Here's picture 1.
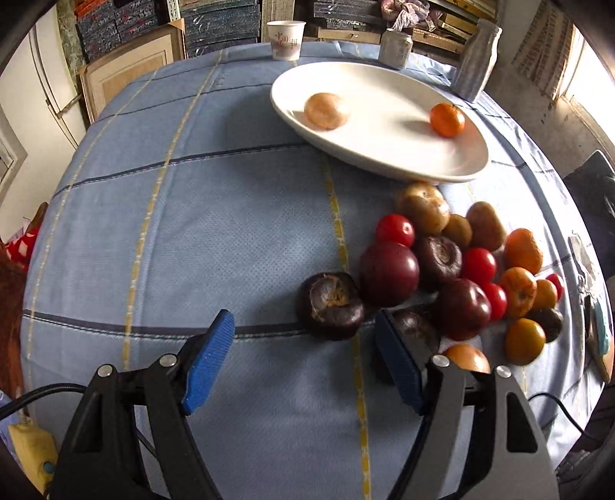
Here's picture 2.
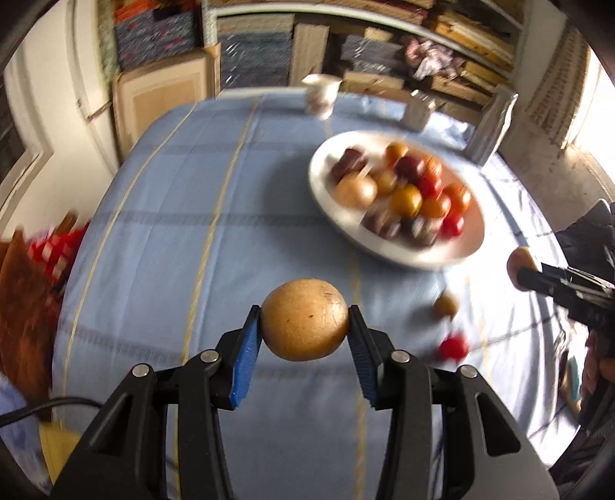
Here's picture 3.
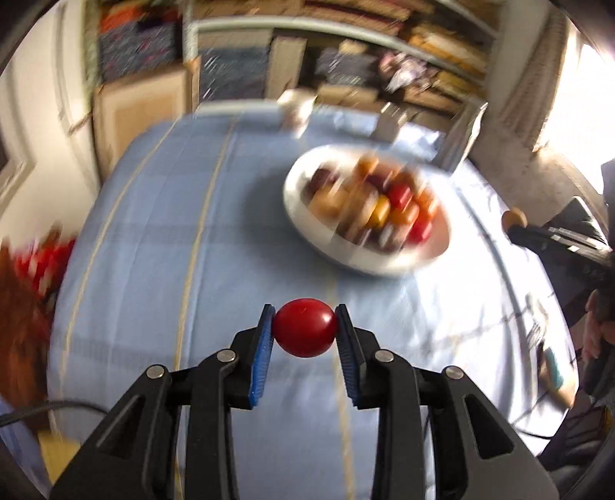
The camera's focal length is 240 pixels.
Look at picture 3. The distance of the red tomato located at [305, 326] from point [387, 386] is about 4.9 centimetres.
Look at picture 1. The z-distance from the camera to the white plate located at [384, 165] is 15.3 centimetres.
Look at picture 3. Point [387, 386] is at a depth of 6.3 centimetres.
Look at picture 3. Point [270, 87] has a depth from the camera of 107.5 centimetres.
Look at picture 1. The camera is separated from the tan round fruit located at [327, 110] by 19.1 centimetres.
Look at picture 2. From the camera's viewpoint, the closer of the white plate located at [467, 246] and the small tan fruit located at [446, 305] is the small tan fruit.
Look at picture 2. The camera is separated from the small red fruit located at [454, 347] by 18.0 centimetres.
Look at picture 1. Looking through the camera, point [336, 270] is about 15.6 centimetres away.
